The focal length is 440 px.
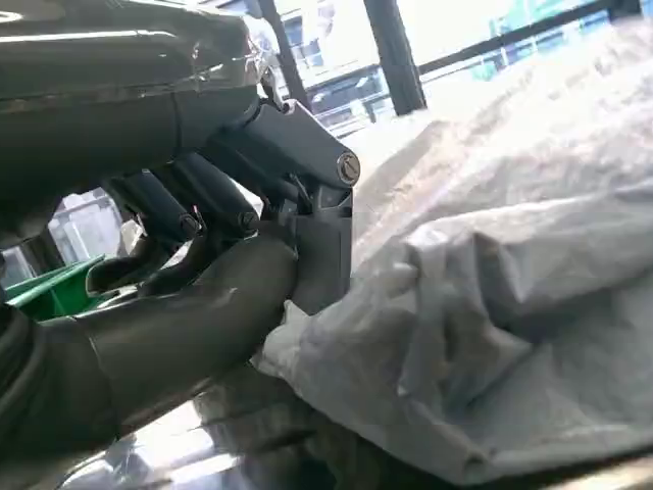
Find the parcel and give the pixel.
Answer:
(539, 256)

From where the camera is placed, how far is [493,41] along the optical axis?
8.578 ft

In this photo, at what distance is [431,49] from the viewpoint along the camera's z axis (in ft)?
8.522

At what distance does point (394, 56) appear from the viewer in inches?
97.55

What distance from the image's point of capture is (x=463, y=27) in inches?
101.86

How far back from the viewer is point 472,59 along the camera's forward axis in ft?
8.619

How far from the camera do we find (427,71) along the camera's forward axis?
2.632m
